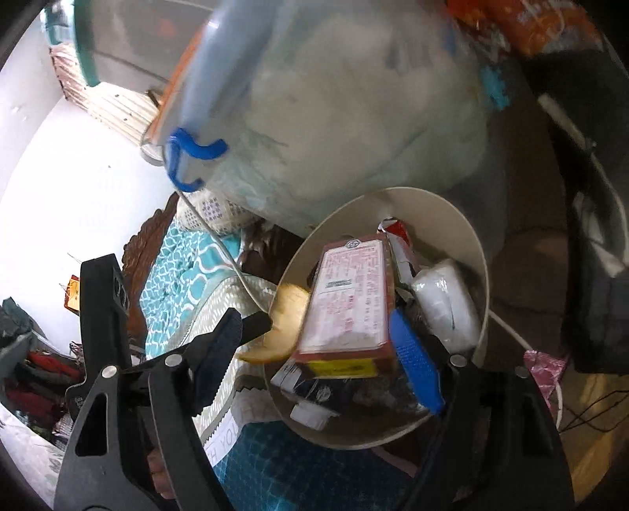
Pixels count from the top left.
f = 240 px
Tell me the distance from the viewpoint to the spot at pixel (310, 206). The spot at pixel (310, 206) sits about 303 mm away.
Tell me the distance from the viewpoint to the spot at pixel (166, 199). The spot at pixel (166, 199) sits about 2079 mm away.
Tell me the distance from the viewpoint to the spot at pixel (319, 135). The spot at pixel (319, 135) sits about 172 mm away.
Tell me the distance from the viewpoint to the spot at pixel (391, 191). The spot at pixel (391, 191) sits about 199 mm away.
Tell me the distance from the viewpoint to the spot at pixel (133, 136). The spot at pixel (133, 136) sits about 1692 mm away.
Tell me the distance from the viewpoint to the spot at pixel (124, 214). The spot at pixel (124, 214) sits about 1835 mm away.
